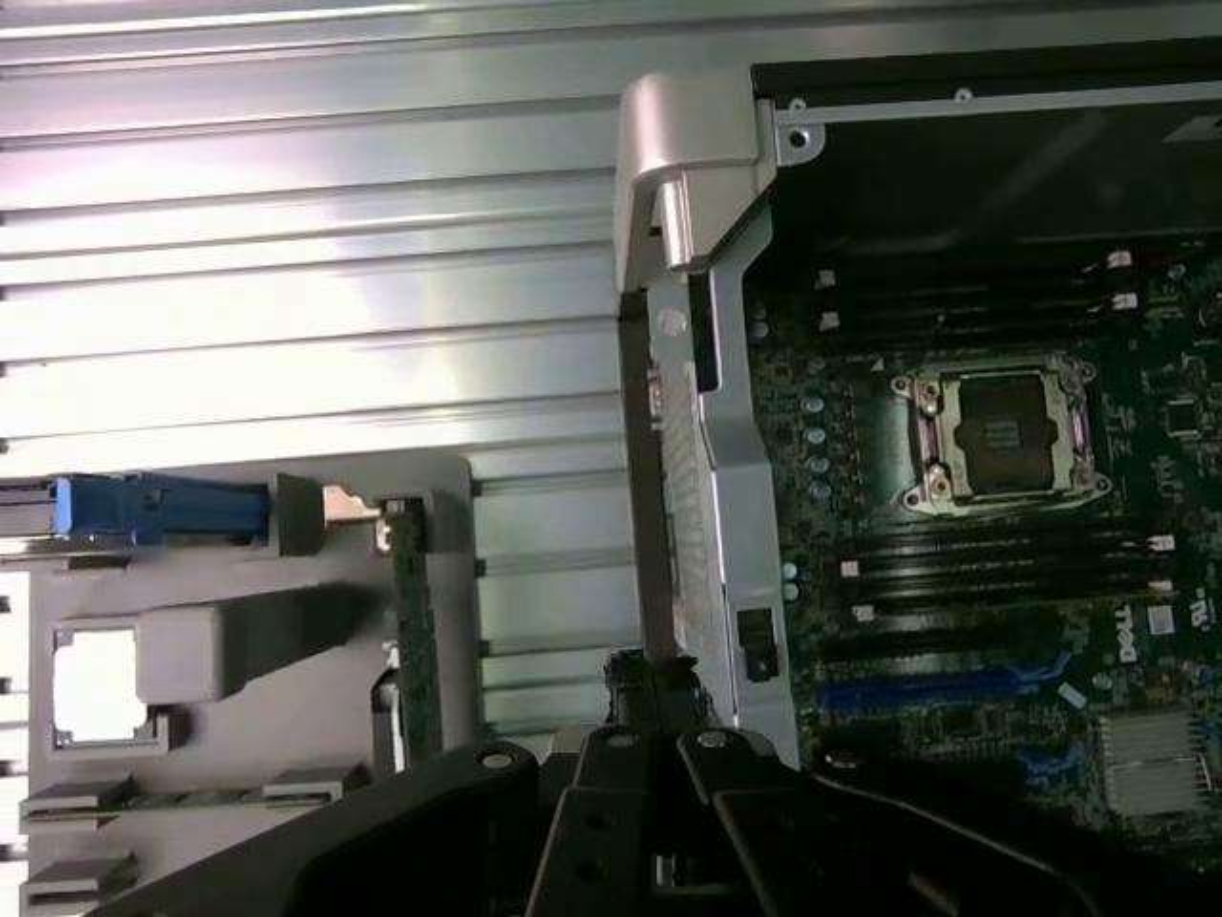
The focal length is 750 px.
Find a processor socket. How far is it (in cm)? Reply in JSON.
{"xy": [999, 428], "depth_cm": 36.1}
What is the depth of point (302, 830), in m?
0.085
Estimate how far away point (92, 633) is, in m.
0.352
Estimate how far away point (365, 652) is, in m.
0.367
